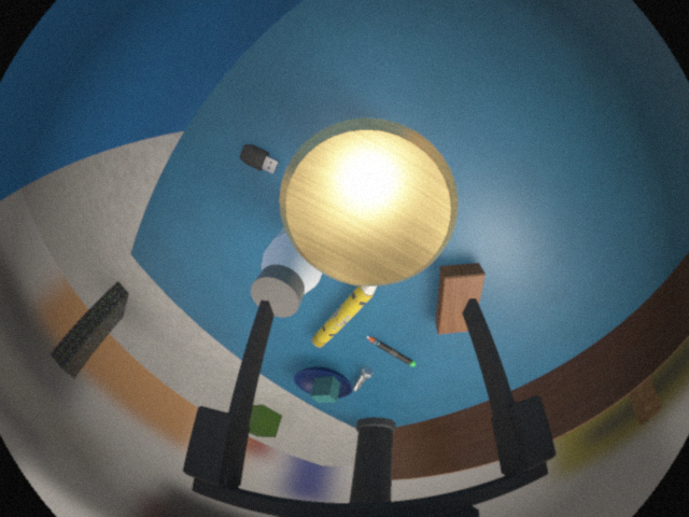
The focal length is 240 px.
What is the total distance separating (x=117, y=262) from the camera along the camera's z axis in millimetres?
1446

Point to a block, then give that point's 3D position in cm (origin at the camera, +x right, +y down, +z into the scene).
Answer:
(457, 295), at (11.0, 3.6, 21.5)

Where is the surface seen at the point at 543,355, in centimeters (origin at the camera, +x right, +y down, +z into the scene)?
(33.6, 16.5, 28.5)

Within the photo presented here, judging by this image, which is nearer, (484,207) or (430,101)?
(430,101)

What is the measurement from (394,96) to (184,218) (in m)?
0.251

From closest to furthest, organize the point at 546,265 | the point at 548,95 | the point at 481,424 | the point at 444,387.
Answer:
the point at 548,95, the point at 546,265, the point at 444,387, the point at 481,424

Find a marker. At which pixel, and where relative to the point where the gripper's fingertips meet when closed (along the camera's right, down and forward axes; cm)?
(343, 315), offset (-1.4, 3.5, 13.6)

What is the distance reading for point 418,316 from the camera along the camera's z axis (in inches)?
10.36

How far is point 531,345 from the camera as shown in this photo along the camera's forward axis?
0.273 meters

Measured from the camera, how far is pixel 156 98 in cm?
31.6

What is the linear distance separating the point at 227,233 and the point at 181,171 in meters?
0.088

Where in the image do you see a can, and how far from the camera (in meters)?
[368, 201], 0.078 meters

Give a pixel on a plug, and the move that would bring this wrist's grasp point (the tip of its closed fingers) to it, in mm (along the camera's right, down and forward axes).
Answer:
(258, 158), offset (-86, -110, 67)

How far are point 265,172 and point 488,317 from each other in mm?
293

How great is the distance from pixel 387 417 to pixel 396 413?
0.106ft

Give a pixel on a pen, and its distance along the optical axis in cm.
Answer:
(391, 350), 29.1 cm

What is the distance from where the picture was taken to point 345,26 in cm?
12.5

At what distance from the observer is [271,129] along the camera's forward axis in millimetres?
178

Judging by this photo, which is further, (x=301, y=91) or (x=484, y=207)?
(x=484, y=207)

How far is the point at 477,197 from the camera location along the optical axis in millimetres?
184

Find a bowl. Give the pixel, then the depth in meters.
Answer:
(309, 378), 0.360 meters

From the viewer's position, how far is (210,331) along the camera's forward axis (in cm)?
34.3

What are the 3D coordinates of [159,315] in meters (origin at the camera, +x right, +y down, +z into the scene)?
(-1.676, 0.513, 1.694)
